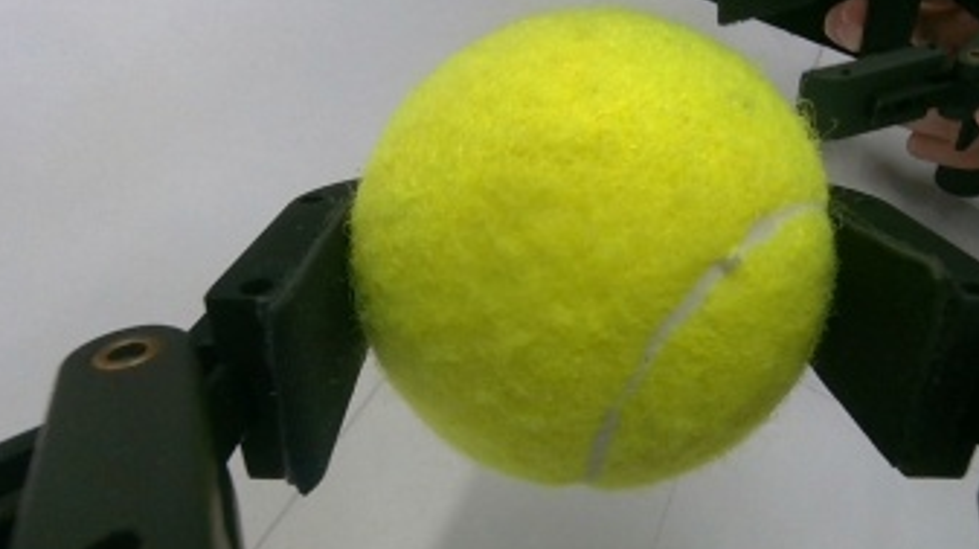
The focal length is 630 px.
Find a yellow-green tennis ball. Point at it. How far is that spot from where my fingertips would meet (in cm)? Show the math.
Where the fingertips would meet: at (567, 251), depth ≈ 10.8 cm
Yellow-green tennis ball: at (594, 262), depth ≈ 5.8 cm
Ahead = object depth - fingertip depth = 5.8 - 10.8 = -5.0 cm
Right of the fingertips ≈ 0.0 cm
Down from the fingertips ≈ 0.3 cm
Distance = √(ahead² + right² + down²) = √((-5.0)² + 0.0² + 0.3²) = 5.0 cm
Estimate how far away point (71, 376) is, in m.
0.063
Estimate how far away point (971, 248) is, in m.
0.295
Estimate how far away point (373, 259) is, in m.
0.070
